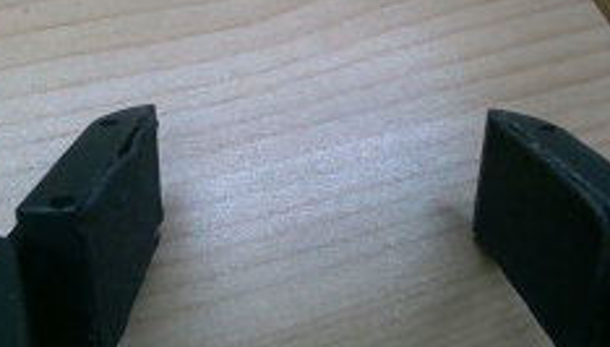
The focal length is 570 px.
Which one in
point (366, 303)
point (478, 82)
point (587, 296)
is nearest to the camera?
point (587, 296)

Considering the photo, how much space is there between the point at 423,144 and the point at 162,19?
64 mm

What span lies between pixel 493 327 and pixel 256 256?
0.04 meters

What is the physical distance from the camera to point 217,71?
4.74 inches

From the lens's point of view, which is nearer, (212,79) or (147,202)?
(147,202)

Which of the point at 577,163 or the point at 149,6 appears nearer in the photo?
the point at 577,163

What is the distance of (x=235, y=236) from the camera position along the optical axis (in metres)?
0.11

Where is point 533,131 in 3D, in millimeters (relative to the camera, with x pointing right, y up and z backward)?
(33, 6, -85)

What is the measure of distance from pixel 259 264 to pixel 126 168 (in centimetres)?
3.8

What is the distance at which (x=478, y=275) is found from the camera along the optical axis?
0.11m

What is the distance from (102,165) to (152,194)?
15 mm

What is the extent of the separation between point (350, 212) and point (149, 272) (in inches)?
1.53

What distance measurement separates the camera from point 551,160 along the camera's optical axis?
77 mm

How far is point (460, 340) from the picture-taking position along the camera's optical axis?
10.2cm

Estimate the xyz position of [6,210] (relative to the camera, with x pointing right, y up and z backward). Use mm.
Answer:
(-57, -7, -104)

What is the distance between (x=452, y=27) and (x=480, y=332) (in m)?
0.07

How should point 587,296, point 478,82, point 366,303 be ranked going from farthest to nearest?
point 478,82 > point 366,303 > point 587,296

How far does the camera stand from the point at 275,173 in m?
0.11

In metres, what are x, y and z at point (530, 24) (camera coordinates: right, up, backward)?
(0.052, 0.035, -0.133)

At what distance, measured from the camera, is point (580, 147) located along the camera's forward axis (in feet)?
0.26

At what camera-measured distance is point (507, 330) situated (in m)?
0.10

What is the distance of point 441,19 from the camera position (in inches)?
5.17
